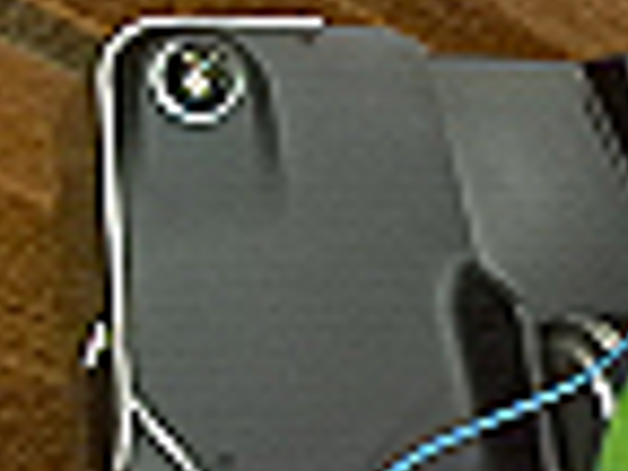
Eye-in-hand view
Let me know whether the spot at (178,178) is farther from the camera than 20 centimeters. Return a boolean. True
Tell me the distance from the camera to the spot at (423,170). 53.8 centimeters
For this image, is the spot at (213,109) less than 70 centimeters away from the camera? Return a boolean. True
Please report the distance between the lens and the spot at (13,431). 70.8 centimeters
